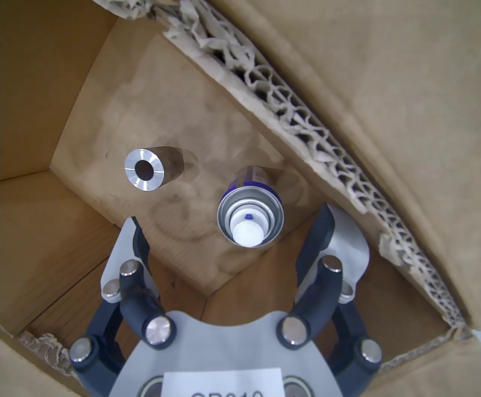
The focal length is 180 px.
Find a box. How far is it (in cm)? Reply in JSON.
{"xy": [96, 86], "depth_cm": 19.1}
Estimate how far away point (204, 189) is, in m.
0.217
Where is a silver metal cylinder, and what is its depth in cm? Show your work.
Location: (151, 167)
Edge pixels: (152, 147), (156, 188)
Size in the image = √((156 − 152)² + (188 − 147)²) = 41 px
Actual size ≈ 3.6 cm
Depth = focal length × actual size / size in the image = 180 × 3.6 / 41 = 15.8 cm
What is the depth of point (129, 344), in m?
0.177
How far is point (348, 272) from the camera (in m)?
0.077
